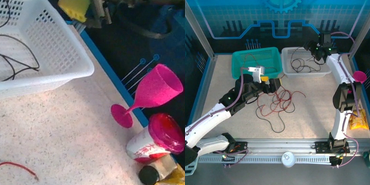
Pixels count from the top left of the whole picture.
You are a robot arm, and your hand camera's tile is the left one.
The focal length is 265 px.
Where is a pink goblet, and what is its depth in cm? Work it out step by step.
Position in the image: (153, 92)
Edge pixels: (116, 122), (174, 74)
Apparent span = √((174 - 116)² + (122 - 74)²) = 75 px
Physical span ≈ 18.3 cm
Distance from the camera = focal length × physical span / apparent span = 265 × 18.3 / 75 = 64.7 cm
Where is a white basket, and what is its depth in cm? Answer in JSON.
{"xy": [68, 61], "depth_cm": 59.7}
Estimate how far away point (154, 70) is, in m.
0.59
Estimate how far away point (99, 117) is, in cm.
64.5
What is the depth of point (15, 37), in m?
0.65
